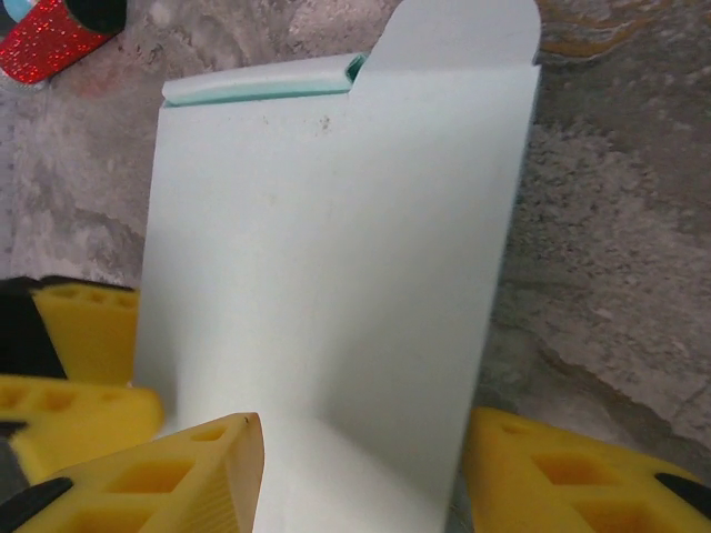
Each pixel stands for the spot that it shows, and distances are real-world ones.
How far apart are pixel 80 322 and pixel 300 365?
4.94 inches

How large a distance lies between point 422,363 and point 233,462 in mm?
39

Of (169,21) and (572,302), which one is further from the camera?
(169,21)

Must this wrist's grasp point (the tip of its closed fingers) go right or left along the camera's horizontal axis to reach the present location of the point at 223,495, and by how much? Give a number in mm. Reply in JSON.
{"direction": "left", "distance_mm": 23}

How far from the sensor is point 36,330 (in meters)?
0.178

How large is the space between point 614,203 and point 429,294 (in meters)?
0.049

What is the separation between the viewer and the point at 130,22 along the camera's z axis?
0.955ft

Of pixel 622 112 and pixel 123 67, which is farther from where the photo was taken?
pixel 123 67

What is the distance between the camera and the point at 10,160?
0.571 m

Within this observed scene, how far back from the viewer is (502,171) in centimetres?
7.7

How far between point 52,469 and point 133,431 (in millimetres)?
23

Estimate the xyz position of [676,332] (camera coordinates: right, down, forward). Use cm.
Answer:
(6.6, 1.4, 8.9)

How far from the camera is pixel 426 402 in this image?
8.6 cm

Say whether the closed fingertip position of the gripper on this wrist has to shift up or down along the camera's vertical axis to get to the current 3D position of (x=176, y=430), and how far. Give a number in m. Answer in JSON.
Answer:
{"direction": "down", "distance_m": 0.021}

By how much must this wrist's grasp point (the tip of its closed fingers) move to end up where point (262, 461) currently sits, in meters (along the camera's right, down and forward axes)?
(-0.022, 0.007, 0.002)

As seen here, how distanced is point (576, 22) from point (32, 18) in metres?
0.385

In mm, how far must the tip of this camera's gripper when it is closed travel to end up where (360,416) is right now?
3

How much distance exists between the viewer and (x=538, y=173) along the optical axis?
108 mm

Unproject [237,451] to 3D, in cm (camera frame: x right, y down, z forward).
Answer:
(-2.2, 3.3, 7.8)

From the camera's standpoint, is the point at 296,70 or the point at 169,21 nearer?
the point at 296,70

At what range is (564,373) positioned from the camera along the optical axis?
0.103 meters

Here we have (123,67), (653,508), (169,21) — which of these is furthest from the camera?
(123,67)

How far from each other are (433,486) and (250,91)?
11.2 cm

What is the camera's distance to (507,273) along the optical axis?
11.3 centimetres

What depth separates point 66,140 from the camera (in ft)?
1.293

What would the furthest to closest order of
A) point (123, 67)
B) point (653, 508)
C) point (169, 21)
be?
point (123, 67) > point (169, 21) > point (653, 508)

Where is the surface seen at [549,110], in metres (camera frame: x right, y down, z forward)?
(0.048, -0.039, 0.106)
